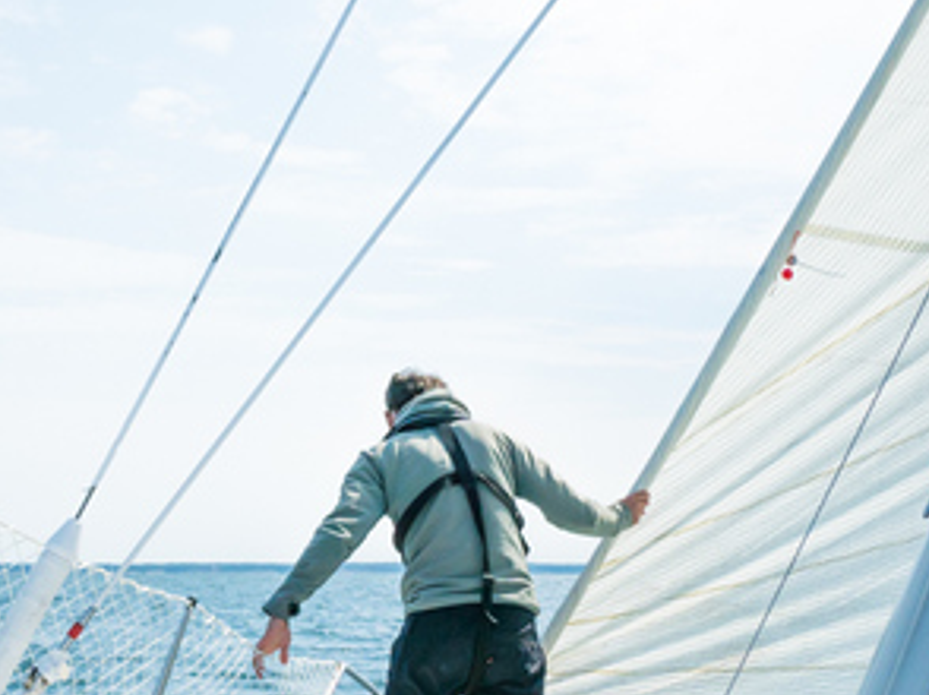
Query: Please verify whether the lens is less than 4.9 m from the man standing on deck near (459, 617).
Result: Yes
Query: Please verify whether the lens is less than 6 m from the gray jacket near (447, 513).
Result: Yes
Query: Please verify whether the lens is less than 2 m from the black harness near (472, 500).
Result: No
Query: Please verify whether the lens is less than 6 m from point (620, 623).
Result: Yes
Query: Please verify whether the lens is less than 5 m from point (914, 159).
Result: Yes
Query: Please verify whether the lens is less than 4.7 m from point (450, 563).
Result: Yes
